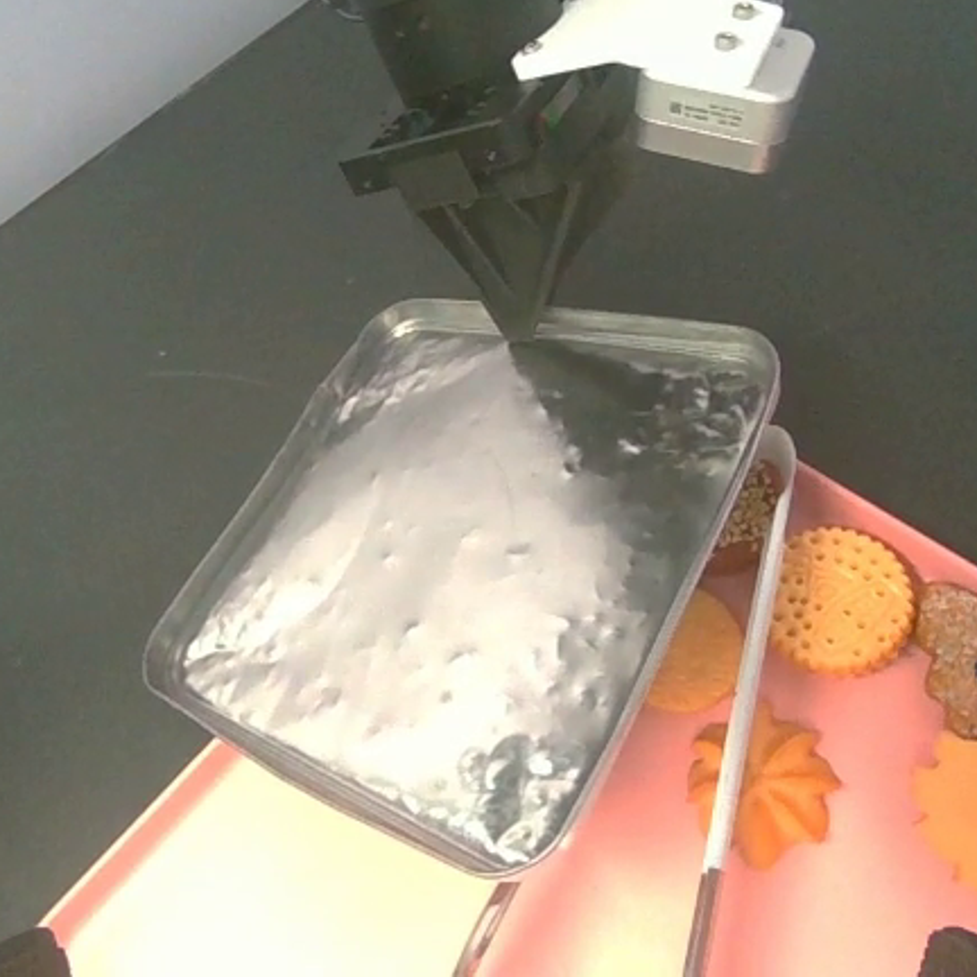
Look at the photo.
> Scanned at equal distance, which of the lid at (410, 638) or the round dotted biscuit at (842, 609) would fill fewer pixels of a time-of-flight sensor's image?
The round dotted biscuit.
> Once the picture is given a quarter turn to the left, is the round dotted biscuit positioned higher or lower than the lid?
Higher.
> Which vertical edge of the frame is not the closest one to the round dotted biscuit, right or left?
Left.
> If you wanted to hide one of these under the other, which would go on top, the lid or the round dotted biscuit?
The lid.
